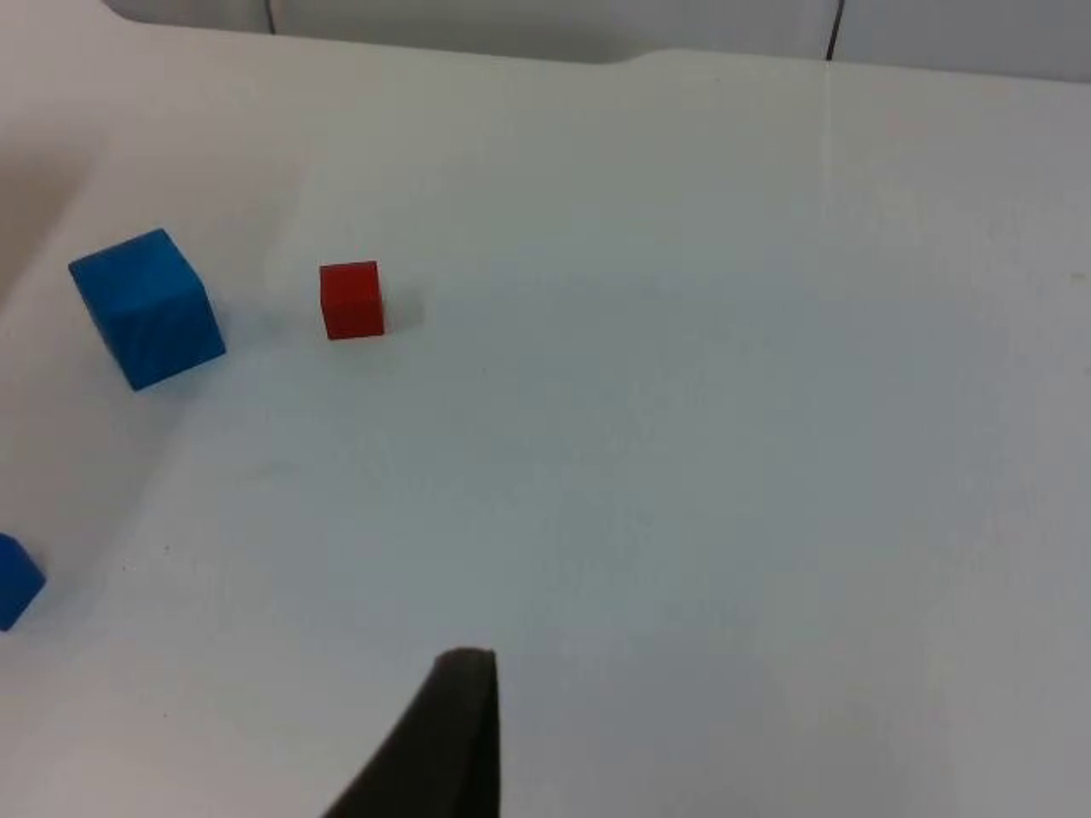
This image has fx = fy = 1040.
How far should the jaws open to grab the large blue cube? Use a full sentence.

Side to side, the width of the large blue cube is about 51mm.

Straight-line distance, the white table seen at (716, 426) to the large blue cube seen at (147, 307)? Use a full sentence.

The direct distance between the white table and the large blue cube works out to 279mm.

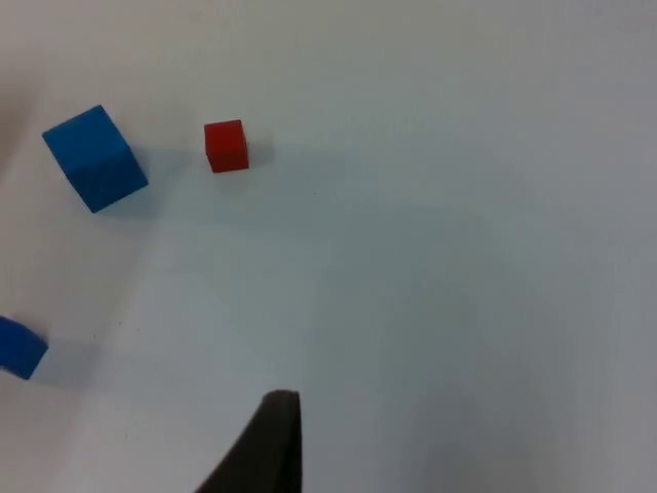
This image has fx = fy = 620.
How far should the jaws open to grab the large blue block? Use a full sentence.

Side to side, the width of the large blue block is about 49mm.

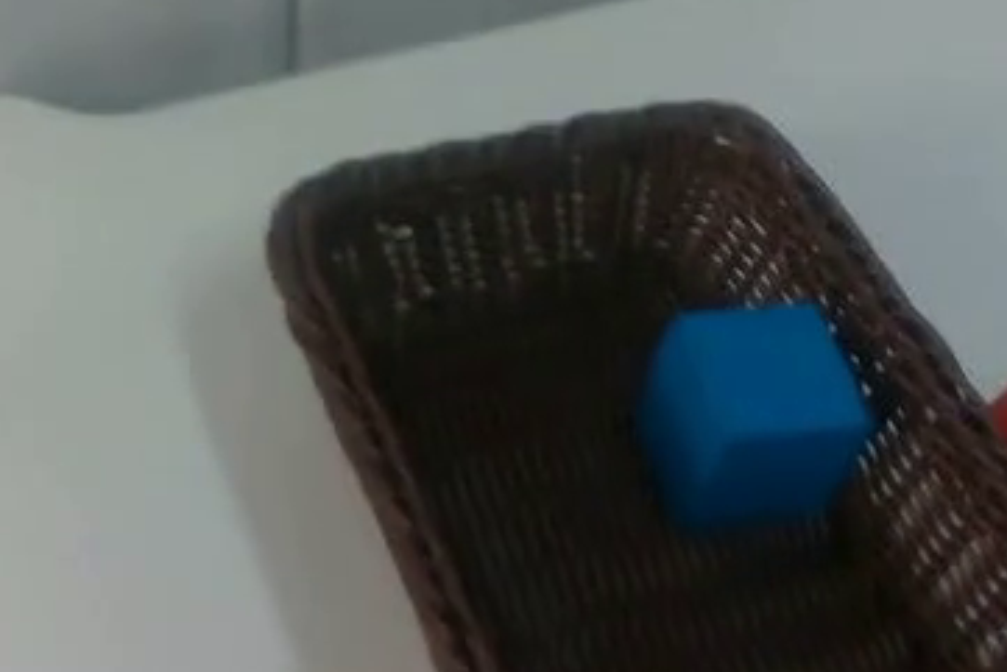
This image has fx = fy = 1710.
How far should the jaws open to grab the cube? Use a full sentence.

Side to side, the width of the cube is about 77mm.

